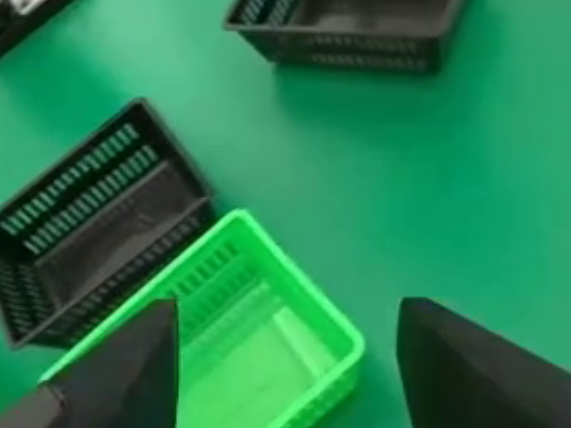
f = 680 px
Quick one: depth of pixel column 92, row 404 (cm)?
I'd estimate 6.8 cm.

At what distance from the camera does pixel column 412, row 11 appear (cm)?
I'd estimate 48.0 cm.

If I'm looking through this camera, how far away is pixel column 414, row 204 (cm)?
It's roughly 40.4 cm from the lens.

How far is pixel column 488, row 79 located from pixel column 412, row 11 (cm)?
Around 8.5 cm, point to point.

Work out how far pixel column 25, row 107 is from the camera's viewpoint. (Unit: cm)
Around 58.1 cm.

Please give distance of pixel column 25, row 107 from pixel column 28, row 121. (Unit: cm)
Looks like 2.0 cm.

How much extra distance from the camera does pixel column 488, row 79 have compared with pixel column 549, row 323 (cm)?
8.5 cm farther.

